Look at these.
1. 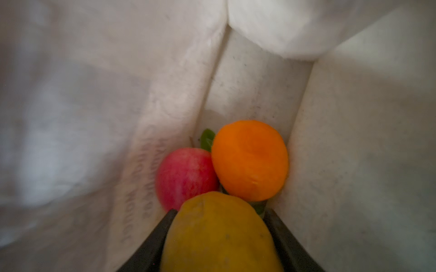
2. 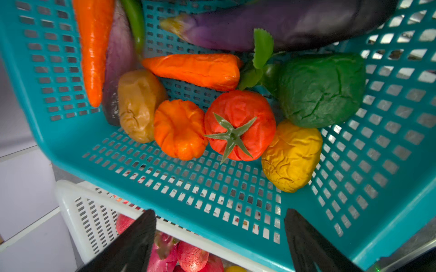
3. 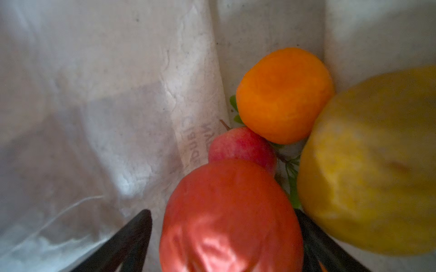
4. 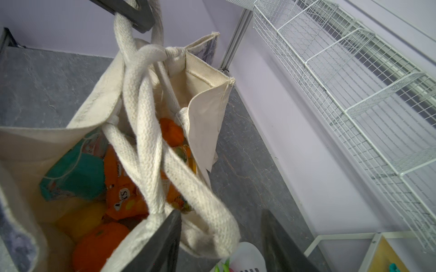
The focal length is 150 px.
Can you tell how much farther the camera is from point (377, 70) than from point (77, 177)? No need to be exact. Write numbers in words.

One hundred ten millimetres

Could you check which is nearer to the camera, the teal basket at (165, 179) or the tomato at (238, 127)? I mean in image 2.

The tomato

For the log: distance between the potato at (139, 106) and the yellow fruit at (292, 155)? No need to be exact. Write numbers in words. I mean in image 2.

One hundred seventy-six millimetres

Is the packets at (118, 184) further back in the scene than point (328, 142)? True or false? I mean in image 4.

False

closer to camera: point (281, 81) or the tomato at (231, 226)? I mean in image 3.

The tomato at (231, 226)

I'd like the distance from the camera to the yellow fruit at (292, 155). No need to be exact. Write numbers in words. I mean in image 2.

One hundred forty-six millimetres

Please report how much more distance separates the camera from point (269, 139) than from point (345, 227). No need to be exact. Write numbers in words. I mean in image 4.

One hundred eighty-six millimetres

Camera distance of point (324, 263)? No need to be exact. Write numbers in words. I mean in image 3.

Sixty-four millimetres

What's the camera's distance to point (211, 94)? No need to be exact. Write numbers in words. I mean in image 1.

One hundred sixty-eight millimetres

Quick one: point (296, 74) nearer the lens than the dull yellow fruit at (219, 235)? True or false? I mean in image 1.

False

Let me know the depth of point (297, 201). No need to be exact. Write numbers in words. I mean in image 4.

Five hundred fourteen millimetres

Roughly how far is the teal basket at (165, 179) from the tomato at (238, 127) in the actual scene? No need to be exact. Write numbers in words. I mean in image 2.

One hundred seven millimetres

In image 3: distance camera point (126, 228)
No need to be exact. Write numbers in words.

Seventy-four millimetres

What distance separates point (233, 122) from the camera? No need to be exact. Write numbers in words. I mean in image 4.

Five hundred eighty-seven millimetres

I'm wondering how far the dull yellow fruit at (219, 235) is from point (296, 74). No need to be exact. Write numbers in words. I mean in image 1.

One hundred thirty-five millimetres

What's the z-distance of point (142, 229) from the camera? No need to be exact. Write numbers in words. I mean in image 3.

Eighty-four millimetres

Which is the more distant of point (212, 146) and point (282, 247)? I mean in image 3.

Point (212, 146)

